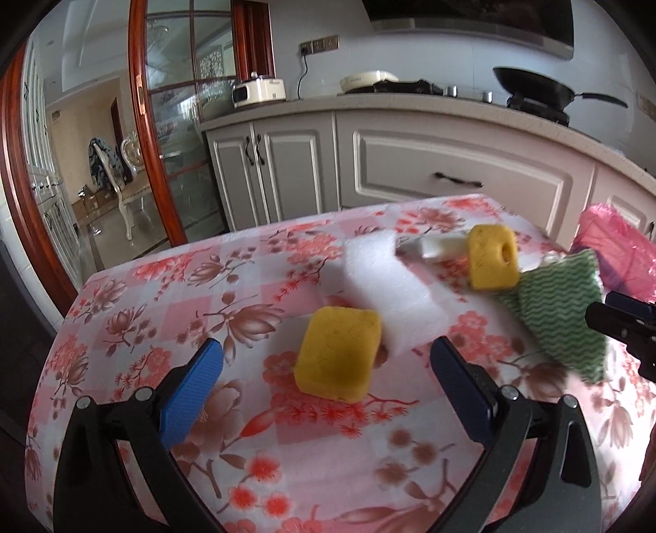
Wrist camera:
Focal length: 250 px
Verify: width of the yellow sponge at <333, 367> > 0.06 m? Write 1 for yes and 0 for no. -> 0
Distance, the yellow sponge at <333, 367> to the floral cloth at <274, 458>? -> 0.073 m.
So how far away from us is the yellow sponge at <333, 367> in this picture? -> 0.147 m.
